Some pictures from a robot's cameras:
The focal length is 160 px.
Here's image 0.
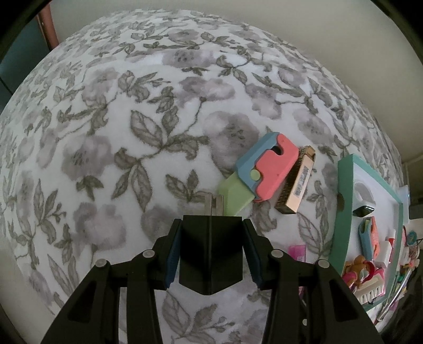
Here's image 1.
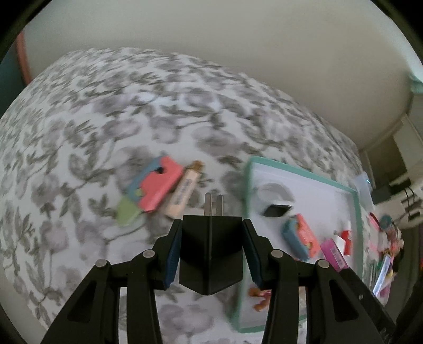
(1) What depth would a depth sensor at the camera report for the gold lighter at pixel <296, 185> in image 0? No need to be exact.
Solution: approximately 140 millimetres
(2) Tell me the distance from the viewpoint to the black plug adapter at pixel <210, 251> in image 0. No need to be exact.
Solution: approximately 91 millimetres
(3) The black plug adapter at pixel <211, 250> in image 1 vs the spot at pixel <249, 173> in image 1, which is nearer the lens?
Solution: the black plug adapter at pixel <211, 250> in image 1
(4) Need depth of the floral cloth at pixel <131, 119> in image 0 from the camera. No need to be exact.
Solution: approximately 154 millimetres
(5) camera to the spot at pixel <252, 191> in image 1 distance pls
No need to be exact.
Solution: approximately 222 millimetres
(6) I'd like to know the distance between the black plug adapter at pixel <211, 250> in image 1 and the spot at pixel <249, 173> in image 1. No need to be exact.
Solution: approximately 137 millimetres
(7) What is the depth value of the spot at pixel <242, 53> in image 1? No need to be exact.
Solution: approximately 349 millimetres
